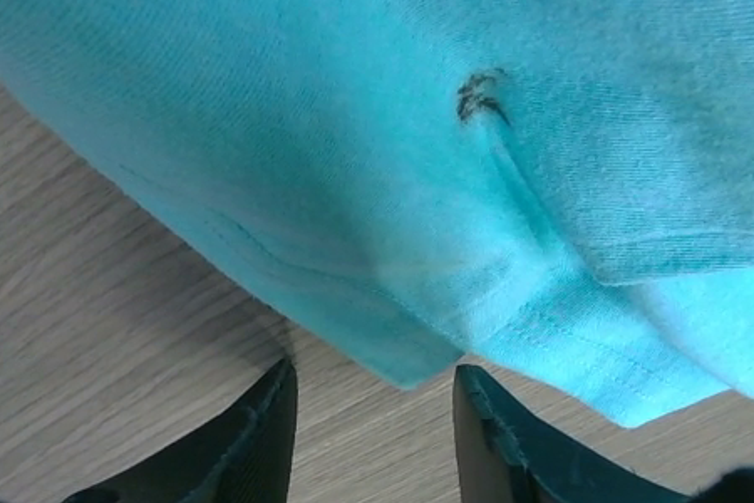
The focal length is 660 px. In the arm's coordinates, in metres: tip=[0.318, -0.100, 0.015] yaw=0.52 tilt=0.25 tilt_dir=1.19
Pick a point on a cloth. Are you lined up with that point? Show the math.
Cloth: at (590, 138)
Going straight down, the gripper lands at: (378, 372)
Offset right in the picture ≈ 0.026 m
Offset up in the picture ≈ 0.068 m
Picture right, in the arm's axes = (cos(yaw), sin(yaw)) = (cos(0.52), sin(0.52)) = (0.868, 0.497)
Picture up, in the arm's axes = (-sin(yaw), cos(yaw)) = (-0.497, 0.868)
Move = offset right · picture right + offset up · picture up = 0.026 · (0.868, 0.497) + 0.068 · (-0.497, 0.868) = (-0.011, 0.072) m
Goal = tip + move = (0.318, -0.100) + (-0.011, 0.072) = (0.307, -0.028) m
Length of the move = √((-0.011)² + 0.072²) = 0.073 m
Lined up (within 0.02 m)? 0.073 ≥ 0.02, so no
